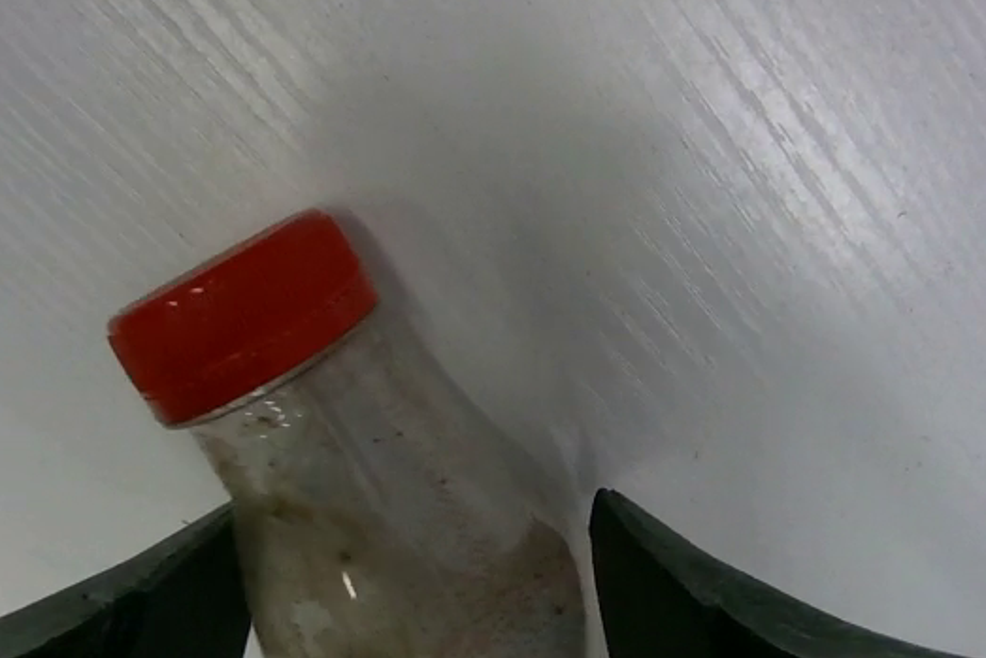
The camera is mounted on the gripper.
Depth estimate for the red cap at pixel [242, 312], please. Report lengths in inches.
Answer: 4.1 inches
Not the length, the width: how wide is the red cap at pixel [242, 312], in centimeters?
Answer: 1.9 centimeters
